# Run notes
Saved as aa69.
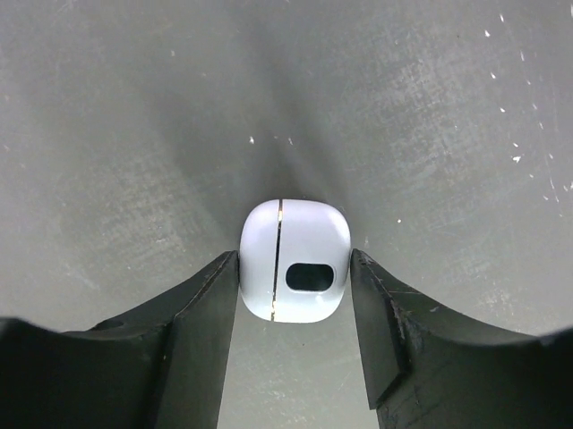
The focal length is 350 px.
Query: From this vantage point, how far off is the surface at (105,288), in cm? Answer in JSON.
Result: {"estimate_cm": 16.5}
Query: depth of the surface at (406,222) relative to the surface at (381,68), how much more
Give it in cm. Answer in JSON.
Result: {"estimate_cm": 2.1}
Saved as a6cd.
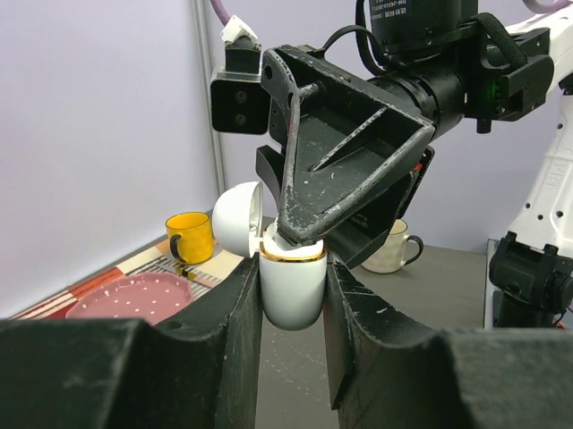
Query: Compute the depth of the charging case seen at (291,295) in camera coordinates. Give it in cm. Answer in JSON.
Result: {"estimate_cm": 10.5}
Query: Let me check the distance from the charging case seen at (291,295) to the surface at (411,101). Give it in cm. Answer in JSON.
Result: {"estimate_cm": 14.8}
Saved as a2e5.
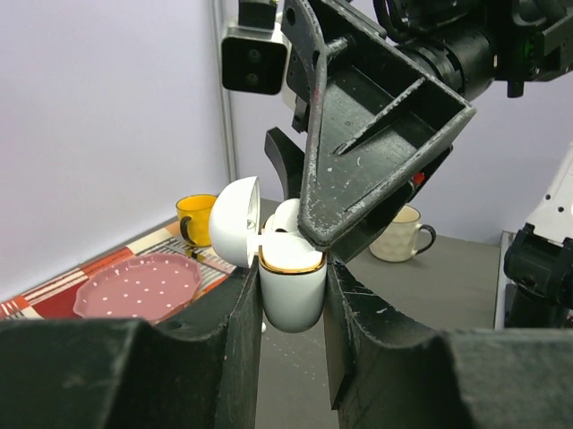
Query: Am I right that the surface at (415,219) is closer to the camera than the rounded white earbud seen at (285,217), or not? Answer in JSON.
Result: {"estimate": false}
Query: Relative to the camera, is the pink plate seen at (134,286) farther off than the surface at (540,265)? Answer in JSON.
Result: {"estimate": true}
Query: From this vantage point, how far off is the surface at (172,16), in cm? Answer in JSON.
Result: {"estimate_cm": 78.7}
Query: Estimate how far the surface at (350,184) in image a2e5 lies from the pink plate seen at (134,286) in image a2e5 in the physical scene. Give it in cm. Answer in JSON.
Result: {"estimate_cm": 55.9}
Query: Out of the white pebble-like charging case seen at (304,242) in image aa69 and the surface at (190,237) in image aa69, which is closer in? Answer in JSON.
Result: {"estimate": "white pebble-like charging case seen at (304,242) in image aa69"}
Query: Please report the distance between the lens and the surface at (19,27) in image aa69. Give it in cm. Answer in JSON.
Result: {"estimate_cm": 12.8}
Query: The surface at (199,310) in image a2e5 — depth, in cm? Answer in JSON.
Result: {"estimate_cm": 8.5}
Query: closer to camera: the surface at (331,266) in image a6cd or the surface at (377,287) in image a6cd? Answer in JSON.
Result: {"estimate": "surface at (331,266) in image a6cd"}
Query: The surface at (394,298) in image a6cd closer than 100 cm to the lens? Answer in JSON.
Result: {"estimate": true}
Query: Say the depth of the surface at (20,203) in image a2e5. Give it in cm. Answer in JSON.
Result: {"estimate_cm": 59.8}
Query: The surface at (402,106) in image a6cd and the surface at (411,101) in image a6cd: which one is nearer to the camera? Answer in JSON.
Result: {"estimate": "surface at (402,106) in image a6cd"}
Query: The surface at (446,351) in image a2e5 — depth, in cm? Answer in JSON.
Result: {"estimate_cm": 3.2}
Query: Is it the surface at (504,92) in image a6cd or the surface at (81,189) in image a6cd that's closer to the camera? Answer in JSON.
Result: {"estimate": "surface at (504,92) in image a6cd"}
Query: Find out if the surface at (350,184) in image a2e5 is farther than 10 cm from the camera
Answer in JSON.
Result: {"estimate": true}
